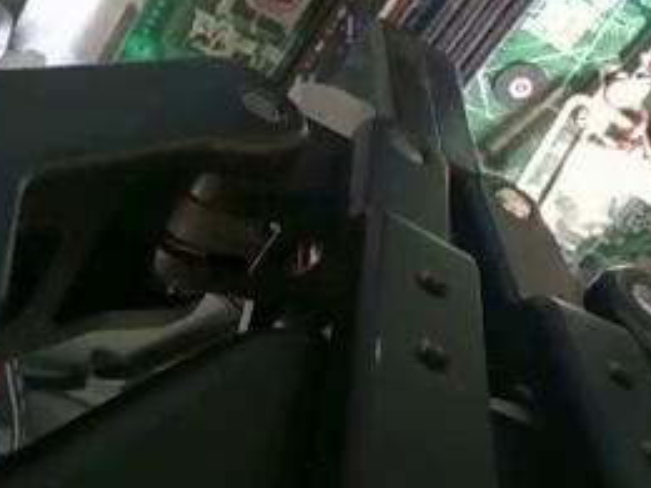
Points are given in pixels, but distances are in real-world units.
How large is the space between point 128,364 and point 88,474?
0.732 ft

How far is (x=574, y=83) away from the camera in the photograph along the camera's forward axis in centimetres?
21.7

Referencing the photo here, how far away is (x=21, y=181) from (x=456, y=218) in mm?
55

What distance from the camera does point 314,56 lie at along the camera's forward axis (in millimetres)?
199

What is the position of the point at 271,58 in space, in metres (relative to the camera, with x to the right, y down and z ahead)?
(-0.012, -0.040, 0.212)

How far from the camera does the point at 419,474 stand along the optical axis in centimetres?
7.1

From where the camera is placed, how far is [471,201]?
4.76 inches

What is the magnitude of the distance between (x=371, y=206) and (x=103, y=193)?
0.03 meters

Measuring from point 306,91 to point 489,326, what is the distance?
0.04 meters

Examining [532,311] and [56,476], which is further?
[532,311]

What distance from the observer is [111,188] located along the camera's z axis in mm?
93

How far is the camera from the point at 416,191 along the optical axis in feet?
0.36

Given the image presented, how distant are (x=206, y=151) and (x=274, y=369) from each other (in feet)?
0.08

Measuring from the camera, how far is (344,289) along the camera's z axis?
92 millimetres

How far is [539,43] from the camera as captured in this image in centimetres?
21.0

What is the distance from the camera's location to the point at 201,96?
106 mm

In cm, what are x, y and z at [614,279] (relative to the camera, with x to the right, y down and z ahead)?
(3.4, 0.4, 11.6)

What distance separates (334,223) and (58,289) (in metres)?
0.03

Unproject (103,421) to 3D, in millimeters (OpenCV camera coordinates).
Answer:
(-16, 13, 74)

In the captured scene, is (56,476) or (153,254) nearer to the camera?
(56,476)

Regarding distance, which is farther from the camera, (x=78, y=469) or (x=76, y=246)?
(x=76, y=246)
